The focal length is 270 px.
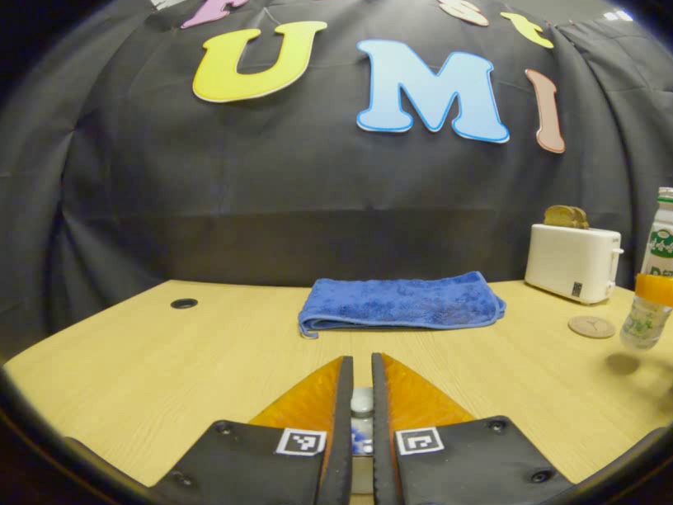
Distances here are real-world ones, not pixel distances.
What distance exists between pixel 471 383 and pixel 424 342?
11.4 centimetres

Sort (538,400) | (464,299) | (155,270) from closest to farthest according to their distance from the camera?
(538,400)
(464,299)
(155,270)

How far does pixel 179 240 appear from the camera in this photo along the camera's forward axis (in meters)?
0.599

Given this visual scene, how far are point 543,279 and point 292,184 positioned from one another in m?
0.643

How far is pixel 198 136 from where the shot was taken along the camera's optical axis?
535 millimetres

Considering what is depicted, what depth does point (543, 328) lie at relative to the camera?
31.9 cm

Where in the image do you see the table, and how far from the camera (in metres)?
[158,370], 0.255 metres

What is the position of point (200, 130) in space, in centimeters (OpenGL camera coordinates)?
(-34.7, 33.9, -53.2)

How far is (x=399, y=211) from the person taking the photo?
1.837 ft

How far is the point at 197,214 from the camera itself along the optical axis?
0.577m

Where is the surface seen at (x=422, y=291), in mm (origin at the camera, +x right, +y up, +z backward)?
(161, -85, -471)

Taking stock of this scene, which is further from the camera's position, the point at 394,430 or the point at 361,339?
the point at 361,339

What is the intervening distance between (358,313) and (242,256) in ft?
1.114

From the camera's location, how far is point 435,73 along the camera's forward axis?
19.21 inches

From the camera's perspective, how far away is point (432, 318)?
392mm

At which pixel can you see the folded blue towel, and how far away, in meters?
[401, 302], 0.429 meters

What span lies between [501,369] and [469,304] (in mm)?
173

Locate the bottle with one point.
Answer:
(656,271)

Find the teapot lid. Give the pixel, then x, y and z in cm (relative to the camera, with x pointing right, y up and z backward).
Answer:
(362, 415), at (0.8, -6.3, -7.4)

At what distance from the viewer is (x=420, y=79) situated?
49.4 cm
